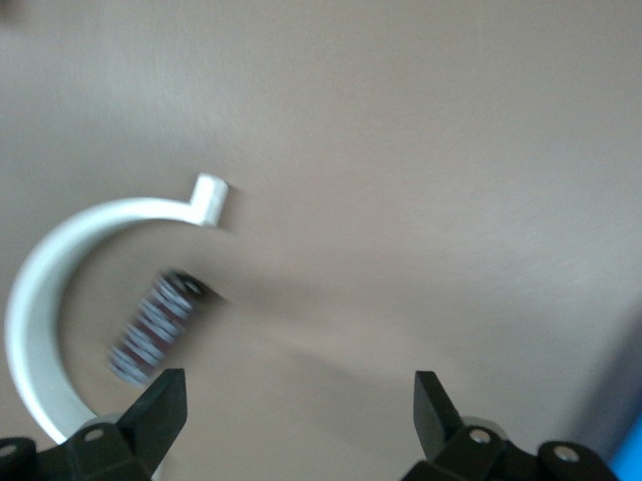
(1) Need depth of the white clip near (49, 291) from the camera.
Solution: 23.2 centimetres, roughly.
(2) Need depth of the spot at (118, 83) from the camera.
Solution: 22.2 centimetres, roughly.
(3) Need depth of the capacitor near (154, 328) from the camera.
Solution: 20.9 centimetres, roughly.
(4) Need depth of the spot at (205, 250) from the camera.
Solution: 23.3 centimetres, roughly.
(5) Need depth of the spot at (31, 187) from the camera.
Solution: 22.9 centimetres, roughly.
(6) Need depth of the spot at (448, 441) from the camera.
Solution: 10.5 centimetres, roughly.
